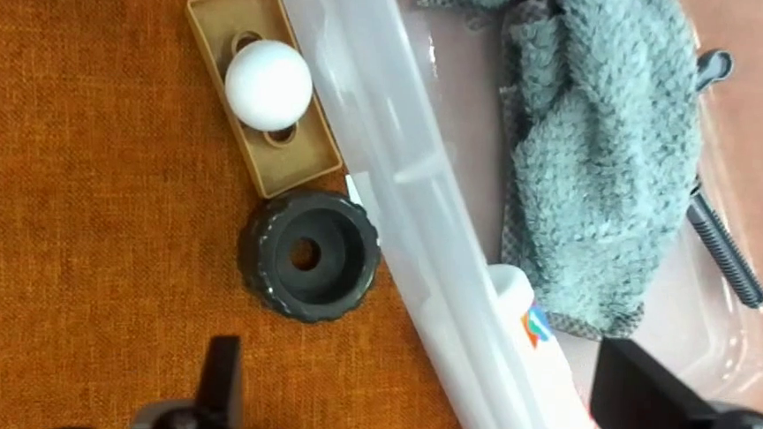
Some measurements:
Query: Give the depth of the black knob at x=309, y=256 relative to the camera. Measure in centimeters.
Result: About 30.6 centimeters.
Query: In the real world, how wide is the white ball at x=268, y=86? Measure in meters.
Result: About 0.037 meters.
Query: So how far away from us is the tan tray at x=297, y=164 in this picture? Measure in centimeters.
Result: About 30.3 centimeters.
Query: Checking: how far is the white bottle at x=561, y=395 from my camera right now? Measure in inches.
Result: About 11.0 inches.
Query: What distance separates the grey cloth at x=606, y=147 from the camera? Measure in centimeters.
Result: About 29.4 centimeters.
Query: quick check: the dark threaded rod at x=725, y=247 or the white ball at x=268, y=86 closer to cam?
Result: The white ball.
